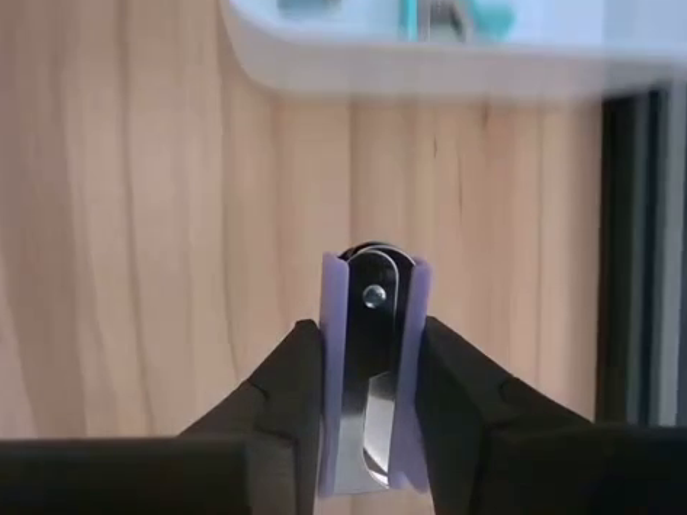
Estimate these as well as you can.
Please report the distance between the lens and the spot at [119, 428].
0.195 metres.
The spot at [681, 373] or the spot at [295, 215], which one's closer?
The spot at [295, 215].
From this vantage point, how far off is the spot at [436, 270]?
0.225 metres.
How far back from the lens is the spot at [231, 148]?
0.198 metres.
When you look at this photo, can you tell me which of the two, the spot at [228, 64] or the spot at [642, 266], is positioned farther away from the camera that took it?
The spot at [642, 266].
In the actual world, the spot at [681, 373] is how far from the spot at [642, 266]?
0.066 metres.
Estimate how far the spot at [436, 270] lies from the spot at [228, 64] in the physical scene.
0.130 metres.
